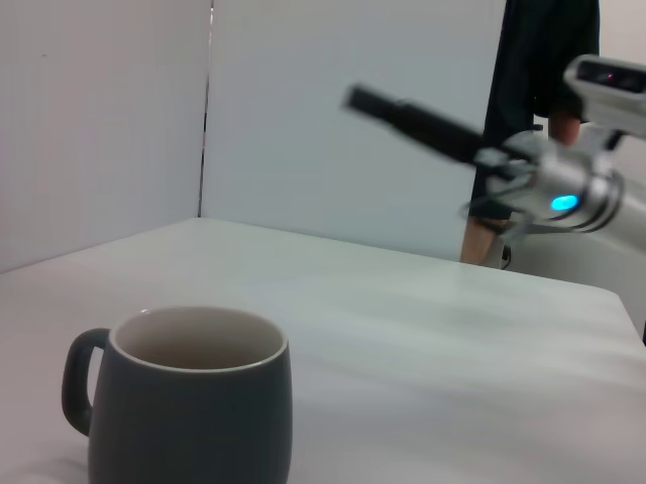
shallower of the surface at (326, 439) and the surface at (164, 17)	The surface at (326, 439)
line length the surface at (164, 17) to the surface at (273, 43)	164 mm
camera-to-surface at (221, 183) distance	958 mm
